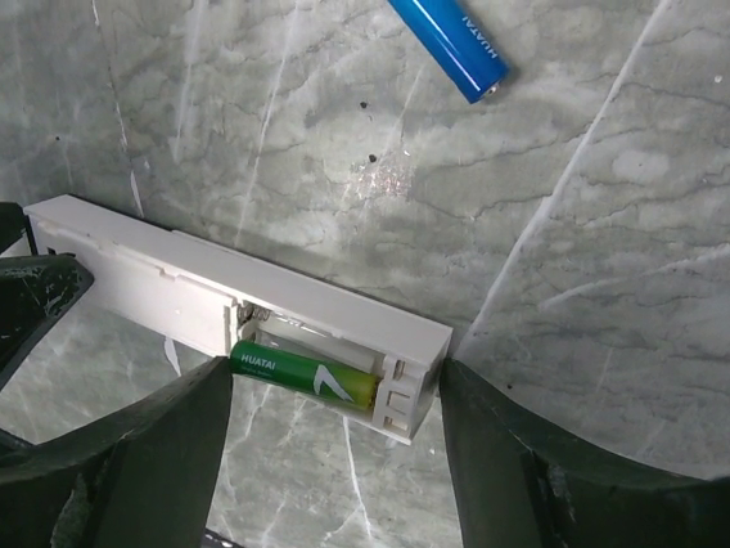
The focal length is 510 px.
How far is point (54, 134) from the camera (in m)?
0.182
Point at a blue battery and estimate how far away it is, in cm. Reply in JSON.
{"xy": [442, 26], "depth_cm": 10.2}
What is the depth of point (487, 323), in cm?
13.8
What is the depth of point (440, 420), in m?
0.161
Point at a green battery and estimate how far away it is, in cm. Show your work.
Position in the image: (328, 380)
Edges: (232, 353), (376, 393)
Size in pixels = sqrt((376 - 232)^2 + (393 - 353)^2) = 149 px
Actual size: about 4.2 cm
Distance = focal length * actual size / size in pixels = 510 * 4.2 / 149 = 14.4 cm
